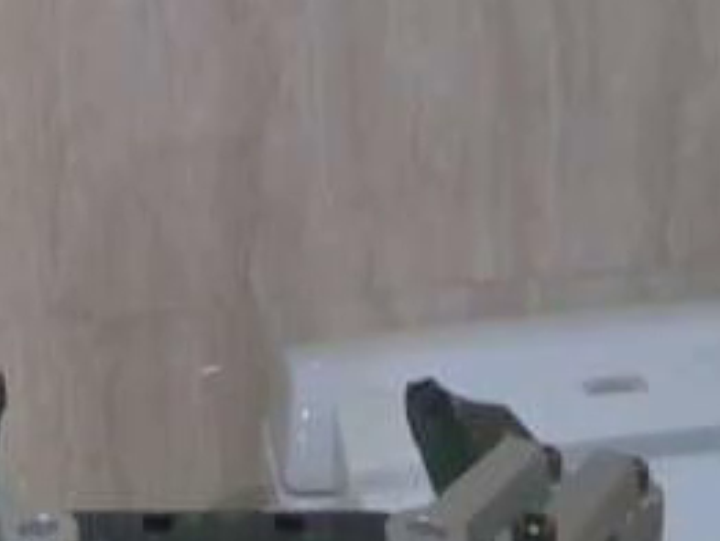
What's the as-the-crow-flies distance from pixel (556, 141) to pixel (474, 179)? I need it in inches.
About 3.1 in.
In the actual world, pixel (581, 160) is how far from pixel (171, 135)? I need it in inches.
I'd say 14.5 in.
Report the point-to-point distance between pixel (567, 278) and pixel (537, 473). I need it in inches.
Straight line: 27.8 in.
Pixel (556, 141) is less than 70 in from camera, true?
Yes.
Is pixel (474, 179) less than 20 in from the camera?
No.
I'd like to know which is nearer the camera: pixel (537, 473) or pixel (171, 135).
That's pixel (537, 473).
